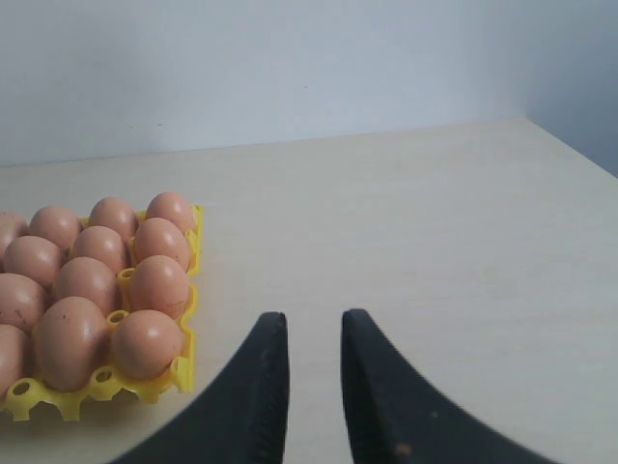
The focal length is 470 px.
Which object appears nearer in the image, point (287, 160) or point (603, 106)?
point (287, 160)

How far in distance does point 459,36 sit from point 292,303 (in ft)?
1.502

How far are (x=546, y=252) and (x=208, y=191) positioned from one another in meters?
0.376

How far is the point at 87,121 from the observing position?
25.95 inches

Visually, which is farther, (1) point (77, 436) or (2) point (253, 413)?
(1) point (77, 436)

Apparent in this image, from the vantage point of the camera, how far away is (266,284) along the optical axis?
42.8 centimetres

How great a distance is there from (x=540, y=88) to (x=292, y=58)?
0.370 m

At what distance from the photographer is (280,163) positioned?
25.25 inches

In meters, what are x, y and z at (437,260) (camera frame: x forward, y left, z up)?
(0.447, -0.123, -0.044)

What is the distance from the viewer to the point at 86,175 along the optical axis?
0.640 meters

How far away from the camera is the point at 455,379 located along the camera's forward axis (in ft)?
1.096

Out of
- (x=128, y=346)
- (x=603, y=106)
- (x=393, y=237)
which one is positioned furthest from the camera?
(x=603, y=106)

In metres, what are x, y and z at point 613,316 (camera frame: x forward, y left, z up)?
(0.378, -0.241, -0.081)

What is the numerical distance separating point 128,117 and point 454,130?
470 mm

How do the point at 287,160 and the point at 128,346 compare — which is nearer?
the point at 128,346

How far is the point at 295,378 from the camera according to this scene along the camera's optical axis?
1.115ft

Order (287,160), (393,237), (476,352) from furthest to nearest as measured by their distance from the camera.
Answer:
(287,160)
(393,237)
(476,352)

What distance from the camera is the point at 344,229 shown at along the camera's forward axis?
498 mm

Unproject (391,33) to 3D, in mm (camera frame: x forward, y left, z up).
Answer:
(640, -113, 241)

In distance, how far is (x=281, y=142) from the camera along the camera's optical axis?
706mm

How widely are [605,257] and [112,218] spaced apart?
1.459 ft

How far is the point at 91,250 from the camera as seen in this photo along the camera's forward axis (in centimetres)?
36.7

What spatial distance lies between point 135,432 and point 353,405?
0.263 metres
